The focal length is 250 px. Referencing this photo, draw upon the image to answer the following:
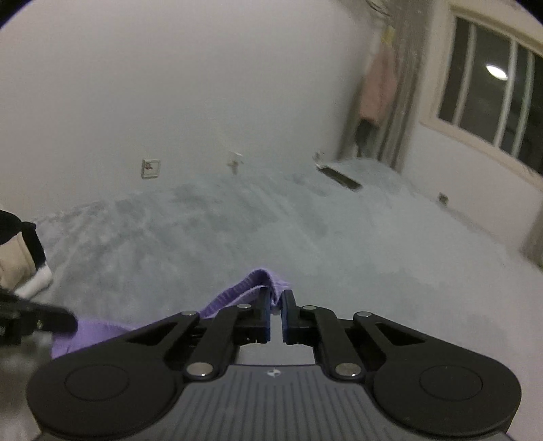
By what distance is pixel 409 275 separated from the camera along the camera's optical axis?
43.8 centimetres

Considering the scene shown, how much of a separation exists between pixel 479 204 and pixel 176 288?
2434 millimetres

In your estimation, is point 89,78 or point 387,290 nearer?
point 387,290

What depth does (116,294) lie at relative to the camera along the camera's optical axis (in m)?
0.253

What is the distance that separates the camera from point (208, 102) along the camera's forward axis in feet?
3.694

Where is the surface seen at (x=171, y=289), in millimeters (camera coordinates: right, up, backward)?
(-126, -67, -288)

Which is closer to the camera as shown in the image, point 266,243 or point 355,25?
point 266,243

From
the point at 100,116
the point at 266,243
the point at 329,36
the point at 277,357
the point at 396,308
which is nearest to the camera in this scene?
the point at 277,357

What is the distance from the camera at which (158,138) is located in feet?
3.368

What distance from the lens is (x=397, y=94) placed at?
1.789 metres

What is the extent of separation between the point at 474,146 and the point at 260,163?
1.900m

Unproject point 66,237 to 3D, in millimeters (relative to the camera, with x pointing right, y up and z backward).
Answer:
(-320, -4, -292)

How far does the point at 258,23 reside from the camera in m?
1.034

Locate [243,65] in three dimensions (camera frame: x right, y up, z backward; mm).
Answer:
(-165, 923, -1147)

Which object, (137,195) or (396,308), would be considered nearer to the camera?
(396,308)

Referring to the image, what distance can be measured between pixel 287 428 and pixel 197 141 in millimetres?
1329

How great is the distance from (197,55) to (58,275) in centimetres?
114.2

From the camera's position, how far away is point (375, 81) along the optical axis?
170.6cm

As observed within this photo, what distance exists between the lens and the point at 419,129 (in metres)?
1.910

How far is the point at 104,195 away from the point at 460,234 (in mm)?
1465

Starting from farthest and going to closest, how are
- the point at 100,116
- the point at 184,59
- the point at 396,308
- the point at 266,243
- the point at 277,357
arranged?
1. the point at 184,59
2. the point at 100,116
3. the point at 266,243
4. the point at 396,308
5. the point at 277,357

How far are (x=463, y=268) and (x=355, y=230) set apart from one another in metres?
0.328

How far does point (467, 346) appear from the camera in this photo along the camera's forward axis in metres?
0.290
